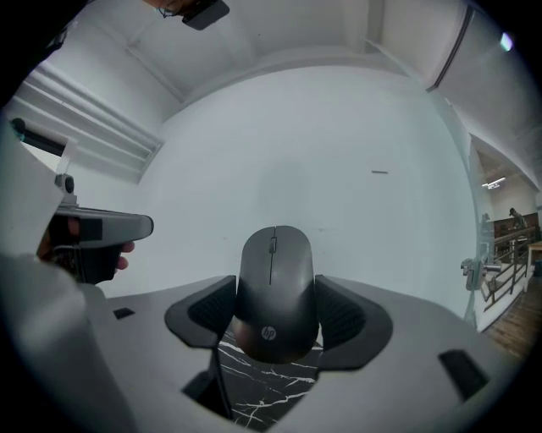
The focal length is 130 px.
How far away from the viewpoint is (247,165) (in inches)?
26.65

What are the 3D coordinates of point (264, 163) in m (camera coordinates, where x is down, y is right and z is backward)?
(-0.274, -0.044, -0.649)

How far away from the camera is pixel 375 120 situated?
506mm

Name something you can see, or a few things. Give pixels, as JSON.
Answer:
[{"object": "black marble table", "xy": [263, 391]}, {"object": "dark grey mouse", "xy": [275, 292]}]

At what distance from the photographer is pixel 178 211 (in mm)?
790

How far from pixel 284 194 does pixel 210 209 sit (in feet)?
1.449

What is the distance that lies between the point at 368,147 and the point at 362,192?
0.822 feet

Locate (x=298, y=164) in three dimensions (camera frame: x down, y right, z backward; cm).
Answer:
(-25.0, 12.6, -59.8)

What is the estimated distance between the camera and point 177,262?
73.7 cm

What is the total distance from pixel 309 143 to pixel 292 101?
37.6cm

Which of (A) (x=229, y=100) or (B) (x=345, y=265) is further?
(A) (x=229, y=100)

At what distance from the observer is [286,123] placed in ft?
2.135

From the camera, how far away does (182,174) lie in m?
0.833

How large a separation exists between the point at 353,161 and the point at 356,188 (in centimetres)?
13.3

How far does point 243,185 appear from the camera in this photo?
2.185 ft

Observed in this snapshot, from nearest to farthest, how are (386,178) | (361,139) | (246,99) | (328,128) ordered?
1. (386,178)
2. (361,139)
3. (328,128)
4. (246,99)

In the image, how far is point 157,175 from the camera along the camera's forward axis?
0.963 meters

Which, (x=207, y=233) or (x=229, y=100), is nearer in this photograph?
(x=207, y=233)
